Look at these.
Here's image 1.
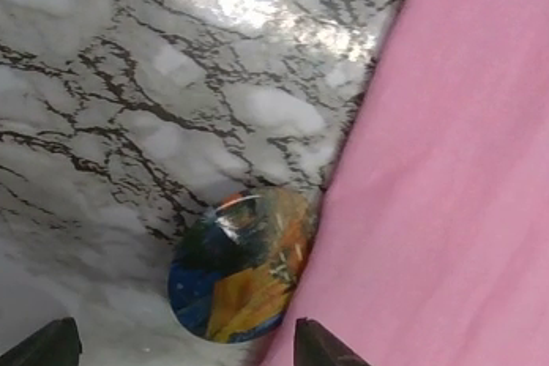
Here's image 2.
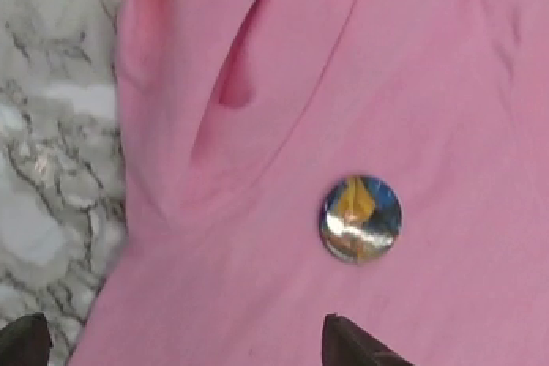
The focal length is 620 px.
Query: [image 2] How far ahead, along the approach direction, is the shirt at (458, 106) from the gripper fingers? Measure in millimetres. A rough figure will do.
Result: 185 mm from the fingertips.
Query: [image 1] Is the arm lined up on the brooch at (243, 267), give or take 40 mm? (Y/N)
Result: Y
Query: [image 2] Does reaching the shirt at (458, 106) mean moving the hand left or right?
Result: Easy: right.
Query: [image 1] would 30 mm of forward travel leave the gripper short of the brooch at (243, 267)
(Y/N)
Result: N
